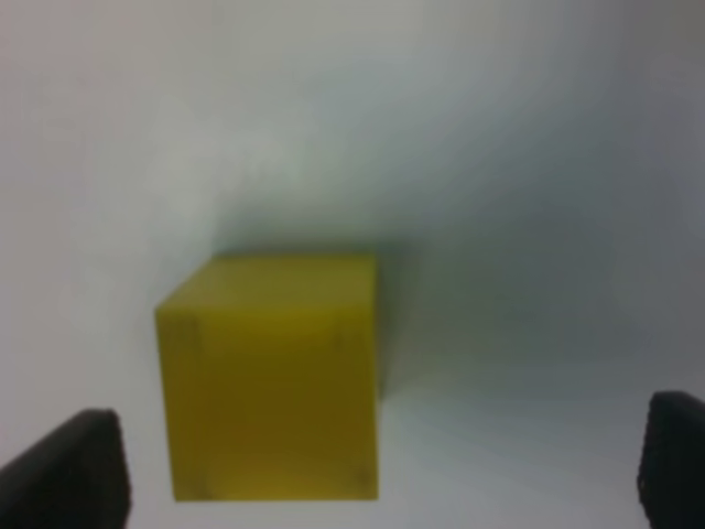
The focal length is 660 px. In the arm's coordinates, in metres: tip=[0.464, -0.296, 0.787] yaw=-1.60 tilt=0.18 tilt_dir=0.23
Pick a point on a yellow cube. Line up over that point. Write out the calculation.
Yellow cube: at (270, 379)
Where the gripper would land: (376, 430)
Error right in the image ~ -0.019 m
Error up in the image ~ 0.010 m
Image right, in the arm's axes = (cos(yaw), sin(yaw)) = (cos(-1.60), sin(-1.60)) = (-0.029, -1.000)
Image up, in the arm's axes = (-sin(yaw), cos(yaw)) = (1.000, -0.029)
Move = error right * image right + error up * image up = -0.019 * (-0.029, -1.000) + 0.010 * (1.000, -0.029) = (0.011, 0.019) m
Target = tip + move = (0.464, -0.296) + (0.011, 0.019) = (0.475, -0.277) m
Length of the move = sqrt(0.011**2 + 0.019**2) = 0.022 m
Already lined up (within 0.02 m)? 0.022 >= 0.02, so no
